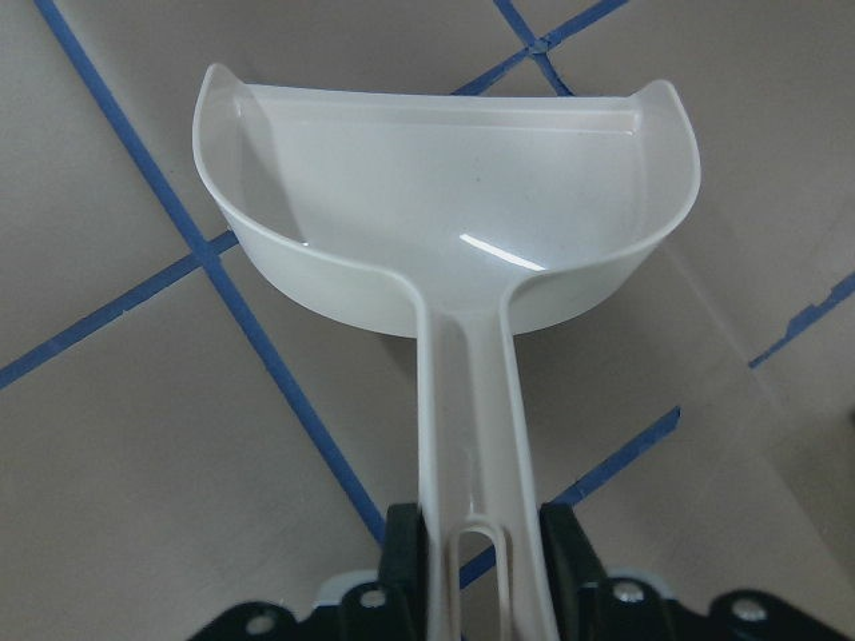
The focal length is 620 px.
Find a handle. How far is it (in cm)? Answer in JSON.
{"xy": [476, 484], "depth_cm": 17.5}
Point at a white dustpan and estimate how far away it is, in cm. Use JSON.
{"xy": [461, 223], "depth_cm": 29.7}
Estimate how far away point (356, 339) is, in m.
0.370
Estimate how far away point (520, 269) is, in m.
0.293
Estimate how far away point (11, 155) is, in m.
0.368
